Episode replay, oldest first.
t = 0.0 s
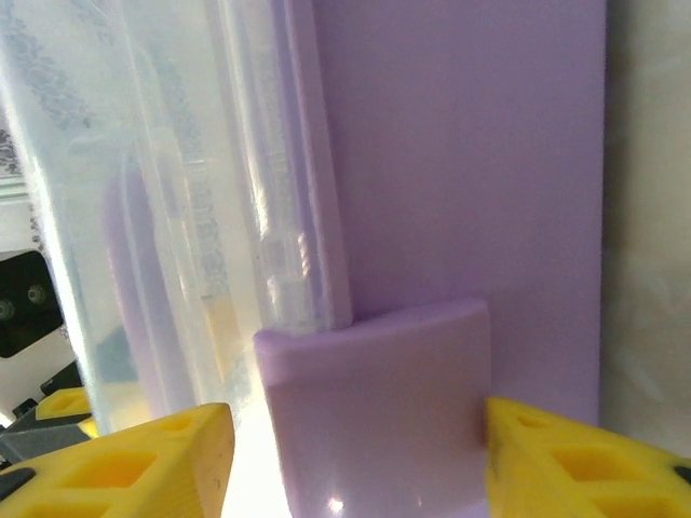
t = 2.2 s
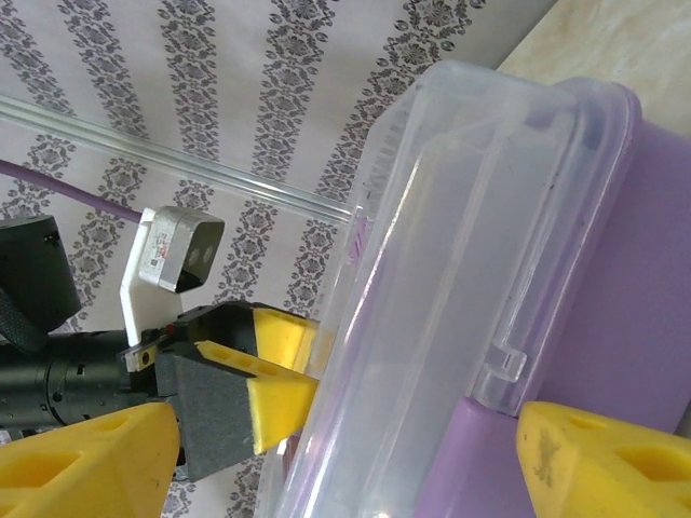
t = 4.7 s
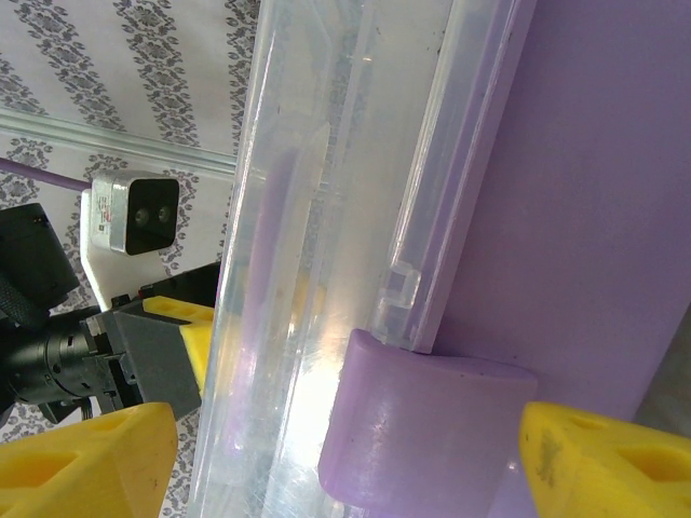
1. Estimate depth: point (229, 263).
~12.5 cm
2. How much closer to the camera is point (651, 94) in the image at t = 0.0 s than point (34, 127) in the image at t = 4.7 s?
68.8 cm
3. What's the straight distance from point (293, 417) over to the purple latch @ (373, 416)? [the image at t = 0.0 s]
~1.6 cm
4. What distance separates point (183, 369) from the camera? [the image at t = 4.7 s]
~18.4 cm
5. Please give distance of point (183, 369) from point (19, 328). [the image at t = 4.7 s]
~15.3 cm
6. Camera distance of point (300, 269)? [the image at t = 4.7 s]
~12.6 cm
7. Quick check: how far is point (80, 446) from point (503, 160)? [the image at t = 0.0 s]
~9.5 cm
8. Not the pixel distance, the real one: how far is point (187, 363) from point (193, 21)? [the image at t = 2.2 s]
~47.9 cm
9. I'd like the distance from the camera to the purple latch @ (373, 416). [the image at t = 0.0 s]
~8.5 cm
